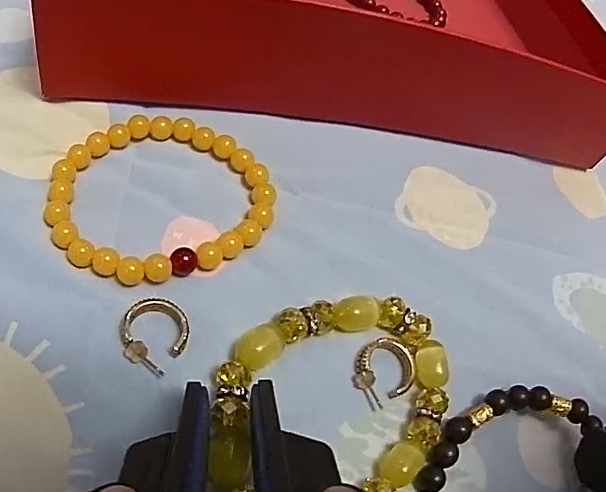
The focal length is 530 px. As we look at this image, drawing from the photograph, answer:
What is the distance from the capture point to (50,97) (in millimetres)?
157

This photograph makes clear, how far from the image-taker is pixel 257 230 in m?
0.152

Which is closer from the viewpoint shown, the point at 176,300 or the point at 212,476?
the point at 212,476

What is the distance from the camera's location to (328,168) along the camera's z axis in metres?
0.177

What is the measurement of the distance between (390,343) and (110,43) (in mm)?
120

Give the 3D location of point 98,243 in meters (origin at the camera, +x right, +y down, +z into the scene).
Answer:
(-0.056, -0.001, 0.139)

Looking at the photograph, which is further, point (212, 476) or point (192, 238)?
point (192, 238)

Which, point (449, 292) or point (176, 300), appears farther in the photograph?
point (449, 292)

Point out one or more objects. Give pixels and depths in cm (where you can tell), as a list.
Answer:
- chunky yellow-green glass-bead bracelet (344,316)
- open red cardboard box (313,61): 16.0 cm

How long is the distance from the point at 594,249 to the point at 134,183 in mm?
184

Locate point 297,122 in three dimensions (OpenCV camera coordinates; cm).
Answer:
(-0.1, -4.3, 18.4)

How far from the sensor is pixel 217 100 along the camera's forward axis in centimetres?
17.0

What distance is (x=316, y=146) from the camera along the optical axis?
0.592 ft

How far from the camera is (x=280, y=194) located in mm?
166

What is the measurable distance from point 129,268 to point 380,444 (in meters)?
0.082

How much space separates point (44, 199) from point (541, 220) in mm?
182

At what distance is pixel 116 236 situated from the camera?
0.465 feet

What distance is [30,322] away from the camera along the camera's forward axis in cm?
12.2
